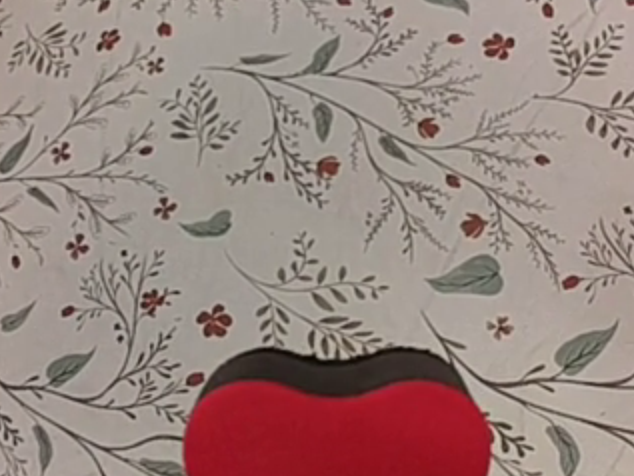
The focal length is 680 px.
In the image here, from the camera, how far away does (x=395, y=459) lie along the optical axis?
80 millimetres

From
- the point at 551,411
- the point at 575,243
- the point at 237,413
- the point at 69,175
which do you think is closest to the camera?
the point at 237,413

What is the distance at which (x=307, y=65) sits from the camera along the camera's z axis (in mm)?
360

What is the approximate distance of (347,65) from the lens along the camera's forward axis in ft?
1.161

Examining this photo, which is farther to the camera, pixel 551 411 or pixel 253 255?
pixel 253 255

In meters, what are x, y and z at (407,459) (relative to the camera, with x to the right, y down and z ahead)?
(0.011, 0.027, 0.080)

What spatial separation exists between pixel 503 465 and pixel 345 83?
8.04 inches

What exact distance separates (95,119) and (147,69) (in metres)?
0.042

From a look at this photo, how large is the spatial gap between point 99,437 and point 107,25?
251 mm

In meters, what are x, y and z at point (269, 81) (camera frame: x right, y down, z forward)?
(-0.026, -0.084, 0.361)

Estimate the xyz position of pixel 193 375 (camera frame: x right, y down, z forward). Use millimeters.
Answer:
(-58, 65, 316)

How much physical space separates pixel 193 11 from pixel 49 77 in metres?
0.103

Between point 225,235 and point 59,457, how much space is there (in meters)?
0.142

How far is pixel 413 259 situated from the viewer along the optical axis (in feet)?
1.019

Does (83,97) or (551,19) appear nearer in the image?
(551,19)

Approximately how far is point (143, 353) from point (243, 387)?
260mm

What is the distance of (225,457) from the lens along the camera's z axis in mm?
81

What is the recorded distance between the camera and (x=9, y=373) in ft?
1.108

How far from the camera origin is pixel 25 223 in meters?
0.368

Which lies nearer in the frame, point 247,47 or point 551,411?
point 551,411

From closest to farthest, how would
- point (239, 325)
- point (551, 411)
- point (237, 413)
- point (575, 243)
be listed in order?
point (237, 413) → point (551, 411) → point (575, 243) → point (239, 325)

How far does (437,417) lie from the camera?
0.261ft

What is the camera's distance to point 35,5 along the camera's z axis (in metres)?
0.429
